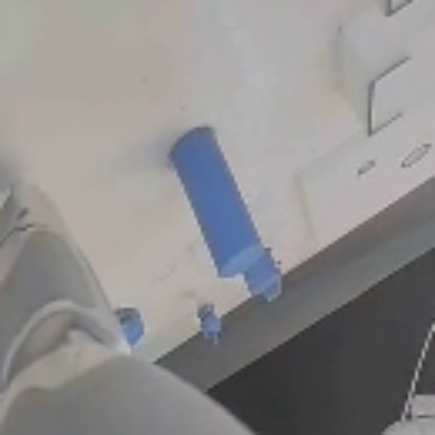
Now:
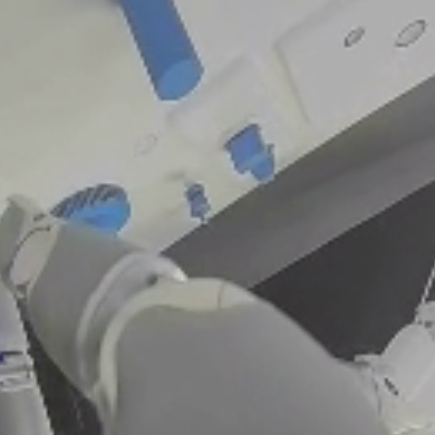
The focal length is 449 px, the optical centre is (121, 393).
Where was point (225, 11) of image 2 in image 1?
[260, 158]
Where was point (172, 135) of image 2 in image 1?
[190, 261]
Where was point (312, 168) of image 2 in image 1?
[306, 272]
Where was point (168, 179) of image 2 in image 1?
[180, 296]
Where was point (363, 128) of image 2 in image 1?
[356, 234]
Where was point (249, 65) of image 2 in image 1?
[271, 200]
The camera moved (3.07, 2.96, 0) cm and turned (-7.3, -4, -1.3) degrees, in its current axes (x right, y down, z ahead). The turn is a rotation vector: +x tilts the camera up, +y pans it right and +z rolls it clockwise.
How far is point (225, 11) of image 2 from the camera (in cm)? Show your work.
Match in image 1: (260, 158)
Lens distortion: too large to triangulate
Depth by eye ≈ 16.8 cm
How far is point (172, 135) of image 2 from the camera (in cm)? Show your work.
Match in image 1: (190, 261)
Lens distortion: too large to triangulate
Depth by eye ≈ 24.8 cm
